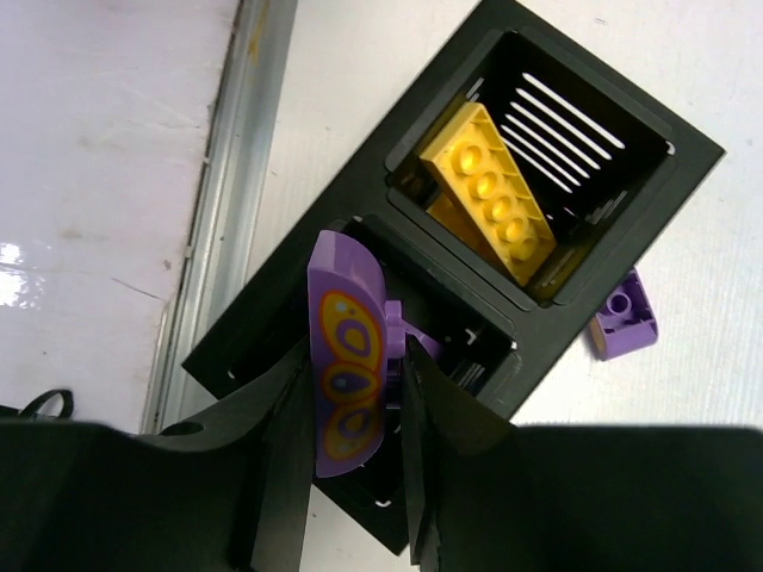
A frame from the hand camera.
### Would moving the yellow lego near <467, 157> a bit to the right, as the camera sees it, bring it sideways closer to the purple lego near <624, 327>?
Yes.

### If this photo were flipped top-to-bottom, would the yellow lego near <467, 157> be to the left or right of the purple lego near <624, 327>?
Left.

